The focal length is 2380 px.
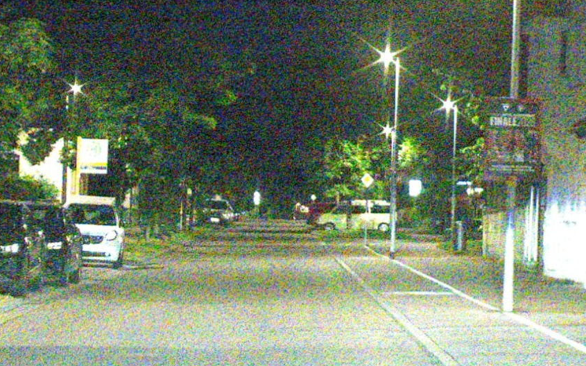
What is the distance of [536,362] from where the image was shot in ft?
73.5

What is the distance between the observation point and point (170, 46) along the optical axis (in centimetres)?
6931

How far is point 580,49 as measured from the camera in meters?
50.7

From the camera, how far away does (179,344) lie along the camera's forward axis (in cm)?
2539

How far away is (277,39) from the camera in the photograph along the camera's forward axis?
226ft

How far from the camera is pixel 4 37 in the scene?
34.7 meters

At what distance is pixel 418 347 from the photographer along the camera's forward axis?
84.2 feet

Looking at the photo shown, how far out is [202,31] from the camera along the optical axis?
67.3 m

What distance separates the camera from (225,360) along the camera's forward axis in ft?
75.8
